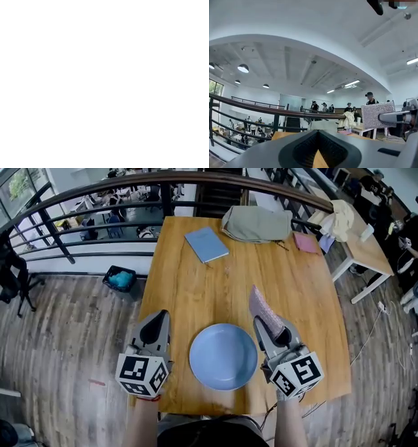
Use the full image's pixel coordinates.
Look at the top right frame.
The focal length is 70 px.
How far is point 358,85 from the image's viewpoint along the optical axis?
4221 millimetres

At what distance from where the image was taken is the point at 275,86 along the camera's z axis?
203.22 inches

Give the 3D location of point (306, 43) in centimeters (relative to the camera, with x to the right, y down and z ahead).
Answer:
(-14.0, -74.2, 117.5)

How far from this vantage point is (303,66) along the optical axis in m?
4.042

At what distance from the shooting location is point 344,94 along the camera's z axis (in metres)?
5.308

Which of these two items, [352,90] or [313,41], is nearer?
[313,41]

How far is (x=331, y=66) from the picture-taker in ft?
11.774

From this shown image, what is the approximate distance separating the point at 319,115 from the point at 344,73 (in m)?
3.694

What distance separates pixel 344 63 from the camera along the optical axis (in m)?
1.481

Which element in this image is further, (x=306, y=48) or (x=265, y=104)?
(x=265, y=104)

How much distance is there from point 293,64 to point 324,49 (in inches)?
118.99

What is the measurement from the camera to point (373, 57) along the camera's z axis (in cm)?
229.3

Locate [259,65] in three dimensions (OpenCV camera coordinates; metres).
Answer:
(-3.401, -1.269, 3.767)

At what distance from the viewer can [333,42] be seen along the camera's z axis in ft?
4.947

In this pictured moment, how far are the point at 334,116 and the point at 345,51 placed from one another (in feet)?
5.164

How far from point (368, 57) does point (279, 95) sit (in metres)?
6.047

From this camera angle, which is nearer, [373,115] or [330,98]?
[373,115]

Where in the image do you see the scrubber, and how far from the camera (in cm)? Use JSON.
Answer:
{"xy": [370, 115], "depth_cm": 15.8}
